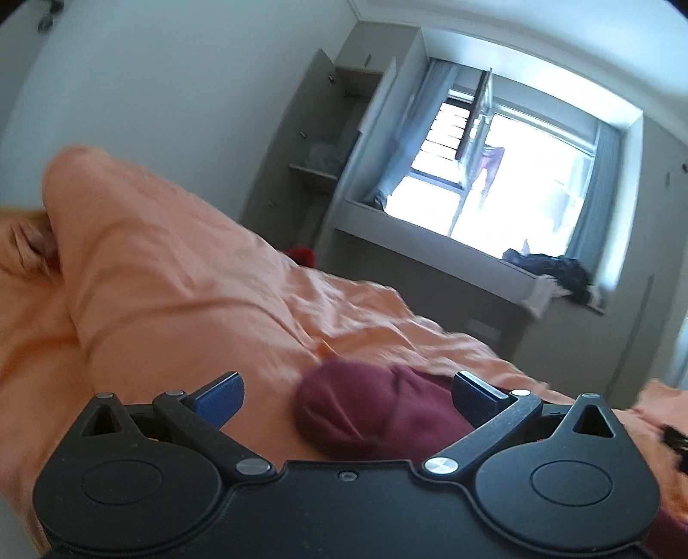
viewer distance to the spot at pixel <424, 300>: 232.5 centimeters
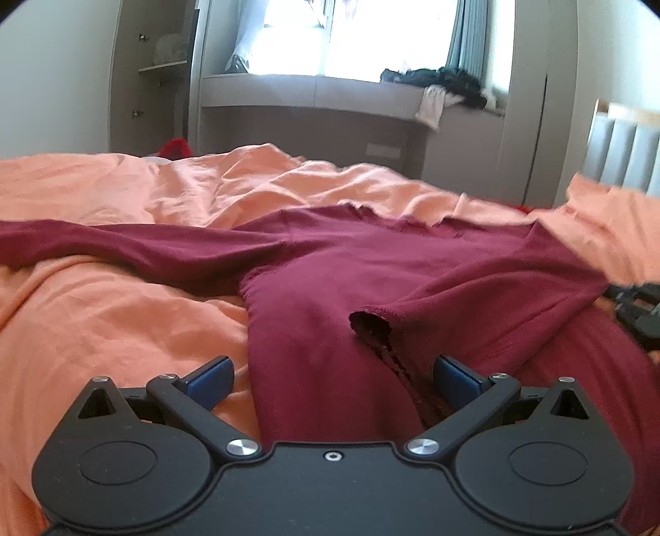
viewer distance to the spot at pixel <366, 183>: 57.6 centimeters
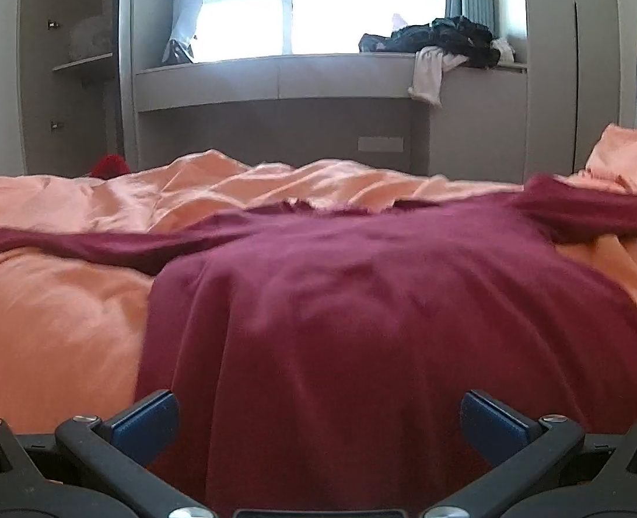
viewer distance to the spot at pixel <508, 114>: 176.1 centimeters
